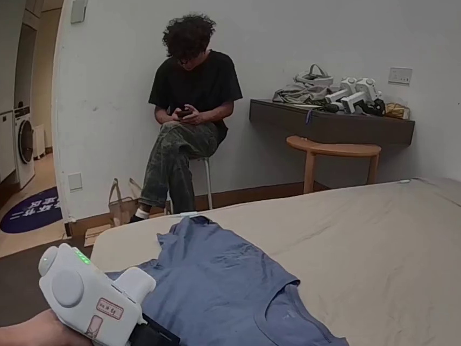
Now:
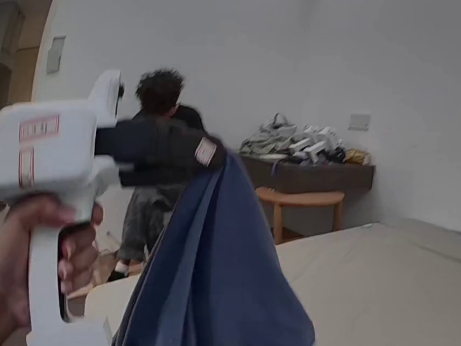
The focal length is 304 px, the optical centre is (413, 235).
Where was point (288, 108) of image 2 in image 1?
[324, 60]
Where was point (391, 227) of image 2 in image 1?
[430, 185]
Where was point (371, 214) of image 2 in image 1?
[409, 169]
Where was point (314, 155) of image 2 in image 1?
[351, 105]
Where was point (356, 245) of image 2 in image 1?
[391, 199]
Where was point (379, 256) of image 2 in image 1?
[416, 212]
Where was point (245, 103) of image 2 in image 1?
[279, 52]
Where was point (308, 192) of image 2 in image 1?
[342, 143]
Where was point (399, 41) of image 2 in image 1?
out of view
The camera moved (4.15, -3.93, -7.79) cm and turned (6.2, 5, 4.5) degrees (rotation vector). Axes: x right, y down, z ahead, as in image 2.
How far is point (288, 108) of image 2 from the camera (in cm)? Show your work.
Same point in image 1: (324, 60)
Lens distortion: too large to triangulate
Estimated depth ≈ 207.2 cm
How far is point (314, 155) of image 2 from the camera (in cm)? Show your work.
Same point in image 1: (351, 105)
Lens distortion: too large to triangulate
Estimated depth ≈ 149.5 cm
